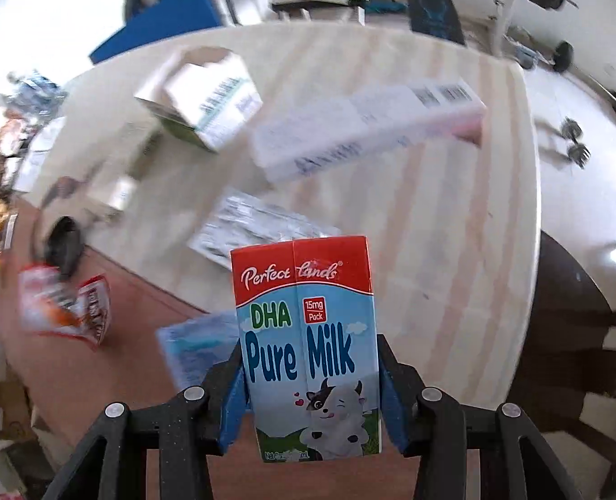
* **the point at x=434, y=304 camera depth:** 17.1 centimetres.
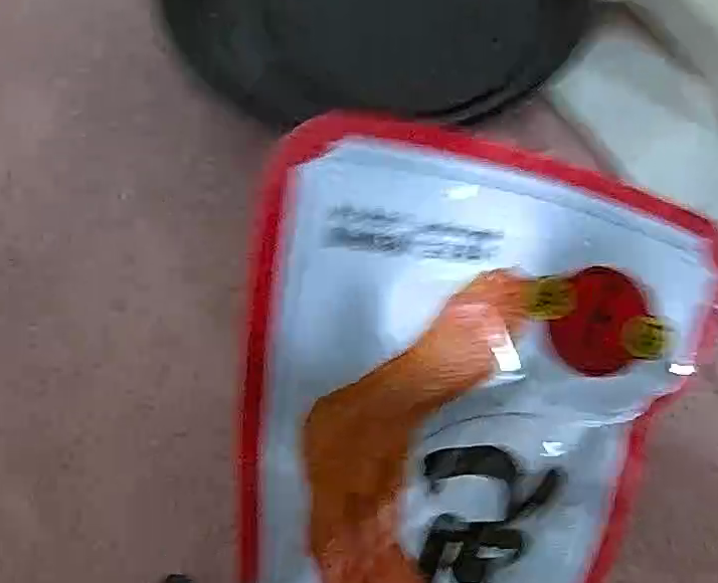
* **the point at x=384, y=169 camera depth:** 8.9 centimetres.
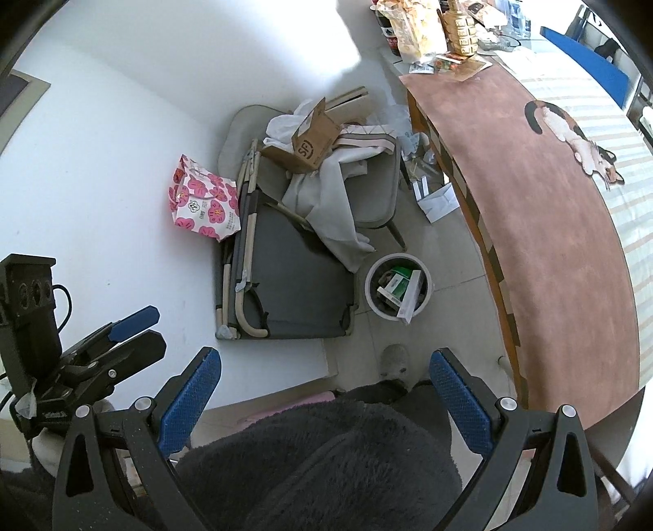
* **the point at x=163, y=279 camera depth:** 54.5 centimetres.
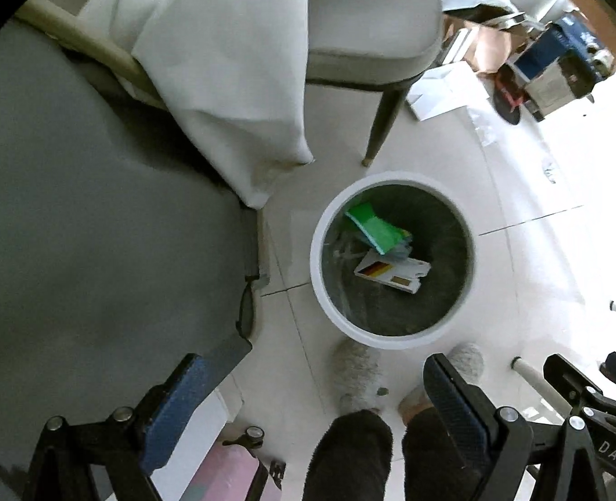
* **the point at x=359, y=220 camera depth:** 40.4 centimetres.
